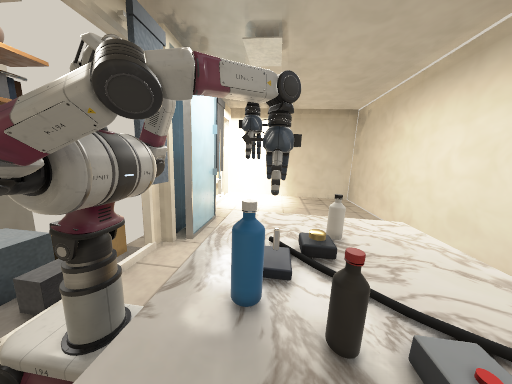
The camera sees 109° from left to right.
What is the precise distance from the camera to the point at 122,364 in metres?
0.27

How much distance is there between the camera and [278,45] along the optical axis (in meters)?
2.40

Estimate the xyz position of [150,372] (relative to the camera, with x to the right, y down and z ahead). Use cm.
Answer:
(-14.9, 25.6, 25.8)

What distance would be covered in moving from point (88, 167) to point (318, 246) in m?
0.66

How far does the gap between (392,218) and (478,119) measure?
2086mm

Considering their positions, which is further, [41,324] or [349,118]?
[349,118]

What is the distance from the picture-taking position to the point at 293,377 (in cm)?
26.0

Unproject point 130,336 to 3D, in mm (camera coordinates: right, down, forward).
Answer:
(-212, 244, 308)

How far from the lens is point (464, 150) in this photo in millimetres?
2382

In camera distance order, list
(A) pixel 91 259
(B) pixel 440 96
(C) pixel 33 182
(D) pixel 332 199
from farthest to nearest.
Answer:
(D) pixel 332 199, (B) pixel 440 96, (A) pixel 91 259, (C) pixel 33 182

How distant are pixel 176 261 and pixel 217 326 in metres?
2.05

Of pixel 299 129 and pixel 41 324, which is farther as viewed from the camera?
pixel 299 129

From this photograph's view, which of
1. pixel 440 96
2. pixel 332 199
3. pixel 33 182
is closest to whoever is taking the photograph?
pixel 33 182

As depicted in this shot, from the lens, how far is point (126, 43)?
0.984ft

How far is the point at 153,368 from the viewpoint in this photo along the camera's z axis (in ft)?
0.86

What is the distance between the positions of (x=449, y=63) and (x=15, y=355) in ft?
15.82

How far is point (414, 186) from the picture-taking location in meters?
3.21

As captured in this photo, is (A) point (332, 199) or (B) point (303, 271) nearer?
(B) point (303, 271)

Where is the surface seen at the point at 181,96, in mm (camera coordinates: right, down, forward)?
(-139, -178, 341)

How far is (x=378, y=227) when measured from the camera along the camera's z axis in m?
0.90

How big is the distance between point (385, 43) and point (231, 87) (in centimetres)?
337.3

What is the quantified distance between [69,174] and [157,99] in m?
0.30

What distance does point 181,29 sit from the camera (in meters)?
2.42
